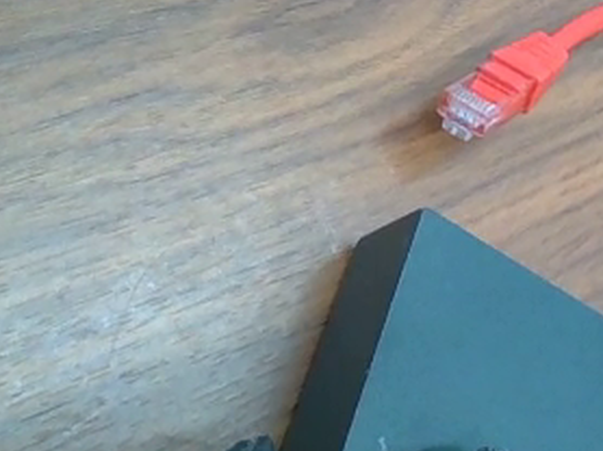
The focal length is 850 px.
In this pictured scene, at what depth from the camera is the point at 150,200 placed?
0.161 metres

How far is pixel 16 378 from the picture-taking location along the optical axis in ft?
0.471

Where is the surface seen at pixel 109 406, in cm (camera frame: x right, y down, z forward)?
(-3.3, 3.1, 14.8)

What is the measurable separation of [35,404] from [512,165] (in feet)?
0.388

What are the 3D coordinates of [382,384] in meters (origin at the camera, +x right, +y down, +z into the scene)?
(0.014, 0.027, 0.142)

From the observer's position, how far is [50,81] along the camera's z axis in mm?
160

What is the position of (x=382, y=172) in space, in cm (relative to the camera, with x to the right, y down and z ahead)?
(1.8, -1.1, 18.4)

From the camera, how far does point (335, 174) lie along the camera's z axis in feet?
0.588

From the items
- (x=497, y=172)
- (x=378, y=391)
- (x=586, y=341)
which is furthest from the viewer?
(x=497, y=172)

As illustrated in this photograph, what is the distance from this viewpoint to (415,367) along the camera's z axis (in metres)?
0.146

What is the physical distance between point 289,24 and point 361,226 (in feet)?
0.147

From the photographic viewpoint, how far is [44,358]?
5.75 inches

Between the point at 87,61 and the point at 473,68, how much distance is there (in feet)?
0.291

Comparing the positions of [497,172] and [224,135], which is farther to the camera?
[497,172]

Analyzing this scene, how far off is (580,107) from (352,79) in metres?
0.067

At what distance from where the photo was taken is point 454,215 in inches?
7.44

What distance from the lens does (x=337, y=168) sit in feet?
0.590

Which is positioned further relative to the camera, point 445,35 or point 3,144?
point 445,35

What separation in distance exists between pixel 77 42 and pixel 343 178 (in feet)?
0.185

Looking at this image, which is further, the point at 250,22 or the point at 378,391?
the point at 250,22

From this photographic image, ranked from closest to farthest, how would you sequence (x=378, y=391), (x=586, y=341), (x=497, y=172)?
(x=378, y=391) < (x=586, y=341) < (x=497, y=172)

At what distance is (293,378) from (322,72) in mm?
66

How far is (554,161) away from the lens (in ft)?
0.676
